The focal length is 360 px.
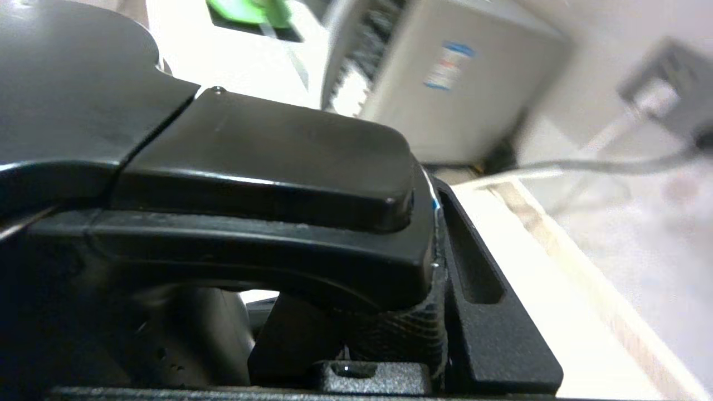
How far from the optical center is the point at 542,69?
550mm

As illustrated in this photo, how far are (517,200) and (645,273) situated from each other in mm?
234

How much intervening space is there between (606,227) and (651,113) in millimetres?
186

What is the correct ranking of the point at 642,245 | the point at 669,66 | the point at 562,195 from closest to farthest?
the point at 669,66
the point at 642,245
the point at 562,195

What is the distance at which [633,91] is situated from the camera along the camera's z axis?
20.02 inches

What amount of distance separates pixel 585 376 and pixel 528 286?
0.142 metres

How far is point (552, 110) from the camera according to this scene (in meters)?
0.608

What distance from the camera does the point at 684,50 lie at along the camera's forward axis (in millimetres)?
453

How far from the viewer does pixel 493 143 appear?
680 millimetres

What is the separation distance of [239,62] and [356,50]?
303 millimetres

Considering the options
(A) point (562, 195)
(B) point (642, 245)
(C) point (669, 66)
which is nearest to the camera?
(C) point (669, 66)

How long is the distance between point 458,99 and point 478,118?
0.076 metres

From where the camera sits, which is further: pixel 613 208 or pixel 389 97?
pixel 613 208

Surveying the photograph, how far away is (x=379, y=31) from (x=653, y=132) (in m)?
0.409

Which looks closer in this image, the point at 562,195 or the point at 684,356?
the point at 684,356

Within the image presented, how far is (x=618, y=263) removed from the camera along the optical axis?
0.575 m

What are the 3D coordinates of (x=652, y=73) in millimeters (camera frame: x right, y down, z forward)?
(402, -180, 486)

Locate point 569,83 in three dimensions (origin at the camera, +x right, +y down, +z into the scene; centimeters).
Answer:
(34.2, -19.7, 57.9)

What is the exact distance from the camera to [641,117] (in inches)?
19.96

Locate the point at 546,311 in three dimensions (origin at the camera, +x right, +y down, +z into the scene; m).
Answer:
(0.293, 0.167, 0.560)

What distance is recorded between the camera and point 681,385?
1.655 ft

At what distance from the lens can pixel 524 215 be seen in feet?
2.282
